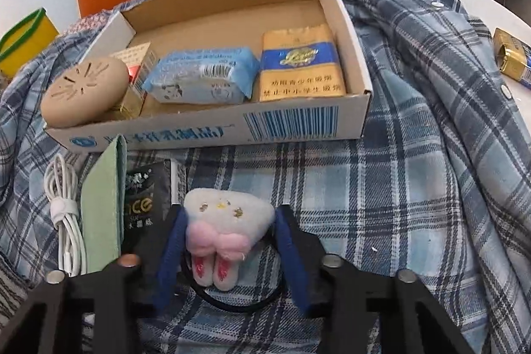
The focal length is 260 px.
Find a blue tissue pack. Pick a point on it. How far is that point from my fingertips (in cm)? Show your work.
Where the fingertips would meet: at (232, 215), depth: about 12.9 cm
Blue tissue pack: at (220, 75), depth: about 16.9 cm
Ahead = object depth - fingertip depth = 16.9 - 12.9 = 4.0 cm
Right of the fingertips: about -0.8 cm
Down from the fingertips: about -8.2 cm
Straight-line distance = sqrt(ahead^2 + right^2 + down^2) = sqrt(4.0^2 + (-0.8)^2 + (-8.2)^2) = 9.2 cm
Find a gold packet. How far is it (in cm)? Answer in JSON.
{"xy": [299, 60], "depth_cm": 16.1}
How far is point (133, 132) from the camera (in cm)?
16.1
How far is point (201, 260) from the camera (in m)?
0.114
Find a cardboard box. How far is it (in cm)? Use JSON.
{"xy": [231, 10], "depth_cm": 25.9}
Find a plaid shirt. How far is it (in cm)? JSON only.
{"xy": [442, 191], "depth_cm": 10.1}
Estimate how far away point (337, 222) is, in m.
0.122
